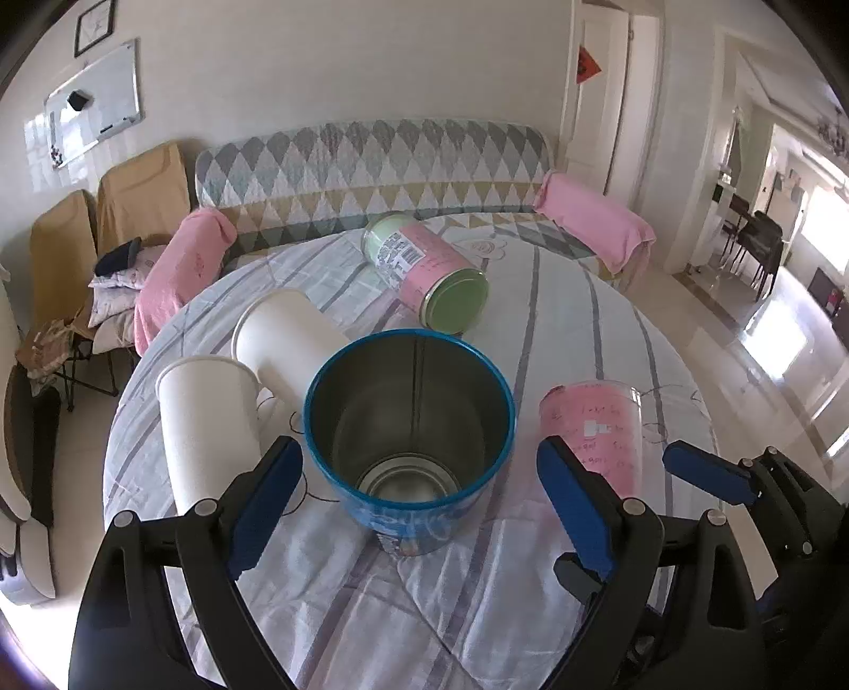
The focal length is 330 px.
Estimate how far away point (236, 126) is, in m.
0.94
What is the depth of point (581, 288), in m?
0.33
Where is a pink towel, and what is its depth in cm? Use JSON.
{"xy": [595, 223], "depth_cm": 111.8}
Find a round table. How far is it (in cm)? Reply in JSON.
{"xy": [531, 611], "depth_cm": 12.2}
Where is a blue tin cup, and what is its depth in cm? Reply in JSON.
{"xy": [409, 425], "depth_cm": 15.6}
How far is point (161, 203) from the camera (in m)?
0.91
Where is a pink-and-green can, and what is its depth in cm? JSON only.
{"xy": [425, 271], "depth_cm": 24.1}
